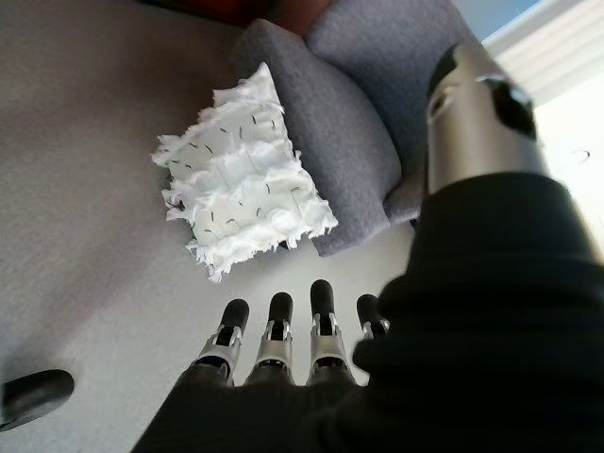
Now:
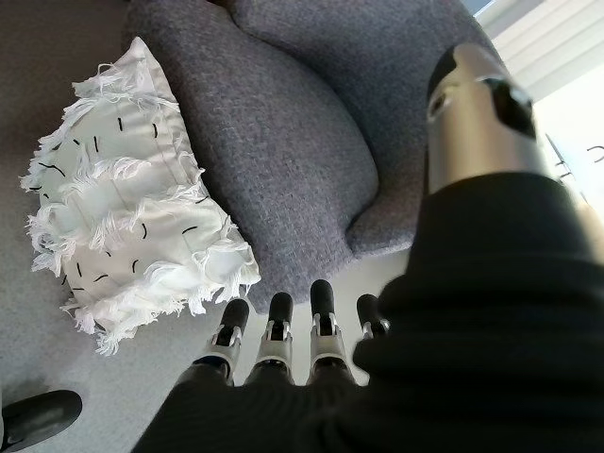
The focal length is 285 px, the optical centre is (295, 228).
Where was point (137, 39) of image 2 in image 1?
[263, 63]
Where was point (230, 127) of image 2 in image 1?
[315, 125]
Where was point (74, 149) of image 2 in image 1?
[220, 135]
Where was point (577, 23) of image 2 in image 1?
[569, 44]
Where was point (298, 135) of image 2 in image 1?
[352, 131]
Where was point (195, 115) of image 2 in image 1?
[291, 116]
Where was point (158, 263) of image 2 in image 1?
[275, 209]
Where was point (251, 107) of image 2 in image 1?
[326, 111]
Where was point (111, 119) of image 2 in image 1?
[248, 116]
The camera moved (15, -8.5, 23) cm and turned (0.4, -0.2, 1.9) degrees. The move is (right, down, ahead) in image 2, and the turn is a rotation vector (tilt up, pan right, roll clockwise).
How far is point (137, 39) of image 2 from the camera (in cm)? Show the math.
Match in image 1: (263, 63)
Lens distortion: small
Corrected for the turn = (263, 63) rotated by (-0.4, 0.2, -1.9) degrees = (259, 67)
Disparity in x = 259 - 137 = 122 px
Pixels from centre = 259 - 295 = -36 px
Depth = (focal length × move right - pixels from centre × move ahead) / disparity = (285 × 15 - (-36) × 23) / 122 = (4275 - (-828)) / 122 = 5103 / 122 = 41.8 cm
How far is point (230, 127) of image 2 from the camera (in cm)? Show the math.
Match in image 1: (315, 125)
Lens distortion: small
Corrected for the turn = (315, 125) rotated by (-0.4, 0.2, -1.9) degrees = (313, 127)
Disparity in x = 313 - 230 = 83 px
Pixels from centre = 313 - 295 = 18 px
Depth = (focal length × move right - pixels from centre × move ahead) / disparity = (285 × 15 - 18 × 23) / 83 = (4275 - 414) / 83 = 3861 / 83 = 46.5 cm
